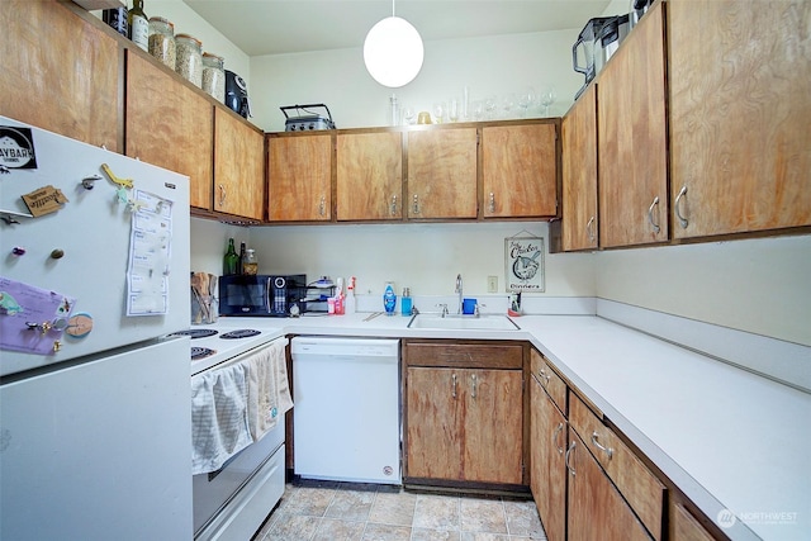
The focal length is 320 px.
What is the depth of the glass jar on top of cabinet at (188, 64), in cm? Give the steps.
Edges: (177, 34), (201, 87)
Physical size ≈ 28.1 cm
Size in pixels = √((201 - 177)² + (87 - 34)²) = 58 px
Distance = focal length · physical size / size in pixels = 320 · 28.1 / 58 = 155.0 cm
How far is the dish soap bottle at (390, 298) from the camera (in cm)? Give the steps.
Edges: (389, 282), (389, 315)
Physical size ≈ 23.0 cm
Size in pixels = 315 - 282 = 33 px
Distance = focal length · physical size / size in pixels = 320 · 23.0 / 33 = 223.0 cm
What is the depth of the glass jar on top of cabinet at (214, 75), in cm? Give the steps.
Edges: (204, 52), (223, 104)
Physical size ≈ 29.3 cm
Size in pixels = √((223 - 204)² + (104 - 52)²) = 55 px
Distance = focal length · physical size / size in pixels = 320 · 29.3 / 55 = 170.5 cm
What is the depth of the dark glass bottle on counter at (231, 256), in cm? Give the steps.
Edges: (231, 238), (231, 274)
Physical size ≈ 26.0 cm
Size in pixels = 274 - 238 = 36 px
Distance = focal length · physical size / size in pixels = 320 · 26.0 / 36 = 231.1 cm
